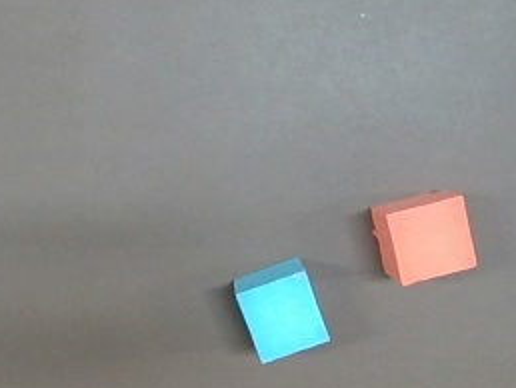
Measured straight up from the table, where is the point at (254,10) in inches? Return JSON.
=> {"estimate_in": 0.0}
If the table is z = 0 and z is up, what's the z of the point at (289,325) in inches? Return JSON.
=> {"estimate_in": 2.2}
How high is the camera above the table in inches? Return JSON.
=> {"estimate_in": 25.6}
